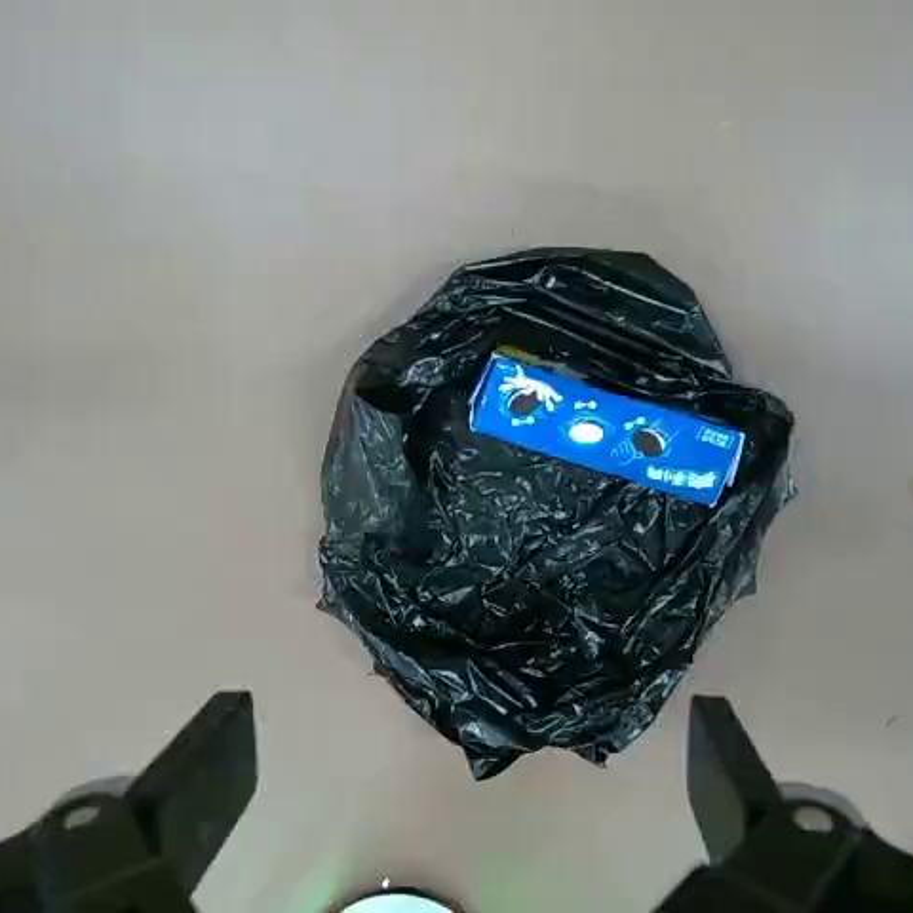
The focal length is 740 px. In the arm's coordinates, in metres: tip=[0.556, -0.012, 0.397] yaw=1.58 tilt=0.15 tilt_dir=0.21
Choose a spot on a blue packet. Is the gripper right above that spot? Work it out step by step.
Blue packet: at (525, 404)
Going straight down, the gripper lands at: (495, 407)
Offset right in the image ~ 0.019 m
Offset up in the image ~ 0.003 m
Image right, in the arm's axes = (cos(yaw), sin(yaw)) = (cos(1.58), sin(1.58)) = (-0.009, 1.000)
Image up, in the arm's axes = (-sin(yaw), cos(yaw)) = (-1.000, -0.009)
Move = offset right * image right + offset up * image up = 0.019 * (-0.009, 1.000) + 0.003 * (-1.000, -0.009) = (-0.003, 0.019) m
New position = tip + move = (0.556, -0.012) + (-0.003, 0.019) = (0.553, 0.007) m
Length of the move = sqrt((-0.003)**2 + 0.019**2) = 0.019 m
Lined up (within 0.02 m)? 0.019 < 0.02, so yes
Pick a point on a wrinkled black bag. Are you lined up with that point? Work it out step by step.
Wrinkled black bag: at (535, 598)
Going straight down, the gripper lands at: (495, 407)
Offset right in the image ~ 0.028 m
Offset up in the image ~ -0.163 m
Image right, in the arm's axes = (cos(yaw), sin(yaw)) = (cos(1.58), sin(1.58)) = (-0.009, 1.000)
Image up, in the arm's axes = (-sin(yaw), cos(yaw)) = (-1.000, -0.009)
Move = offset right * image right + offset up * image up = 0.028 * (-0.009, 1.000) + (-0.163) * (-1.000, -0.009) = (0.163, 0.029) m
New position = tip + move = (0.556, -0.012) + (0.163, 0.029) = (0.719, 0.017) m
Length of the move = sqrt(0.163**2 + 0.029**2) = 0.166 m
Lined up (within 0.02 m)? 0.166 >= 0.02, so no
